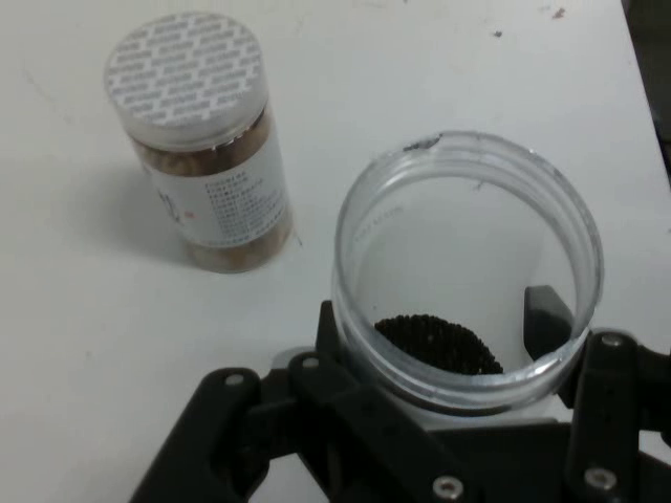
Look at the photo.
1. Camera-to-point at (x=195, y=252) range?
13.0 in.
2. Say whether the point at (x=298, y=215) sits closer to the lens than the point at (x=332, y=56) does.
Yes.
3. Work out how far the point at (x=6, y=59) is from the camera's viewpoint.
17.1 in.
